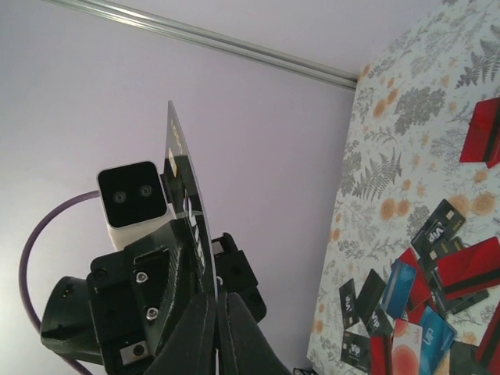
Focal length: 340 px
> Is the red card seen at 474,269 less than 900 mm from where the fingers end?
yep
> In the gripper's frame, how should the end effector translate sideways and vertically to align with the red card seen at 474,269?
right: 300 mm, down: 183 mm
